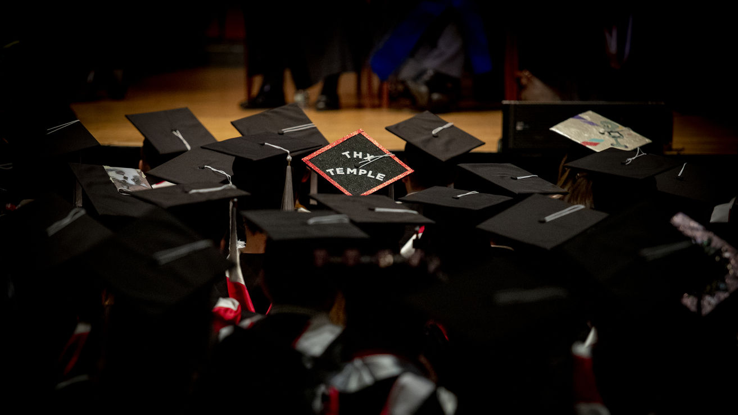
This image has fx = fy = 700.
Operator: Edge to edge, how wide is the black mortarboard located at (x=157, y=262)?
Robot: 20 cm
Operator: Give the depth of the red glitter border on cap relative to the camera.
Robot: 201 cm
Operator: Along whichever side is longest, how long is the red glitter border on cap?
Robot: 31 cm
